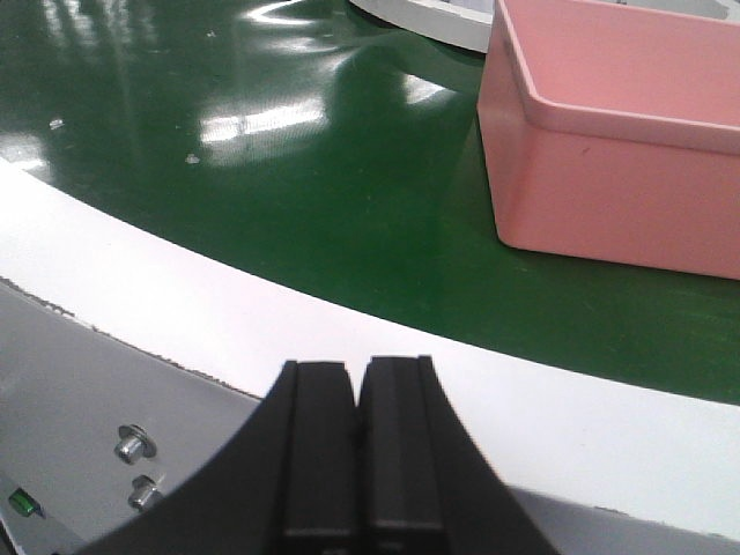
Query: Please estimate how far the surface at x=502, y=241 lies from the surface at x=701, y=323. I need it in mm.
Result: Approximately 119 mm.
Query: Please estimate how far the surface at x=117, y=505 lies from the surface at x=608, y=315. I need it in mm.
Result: Approximately 292 mm.
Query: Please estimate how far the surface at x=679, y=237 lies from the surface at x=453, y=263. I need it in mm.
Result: Approximately 132 mm.
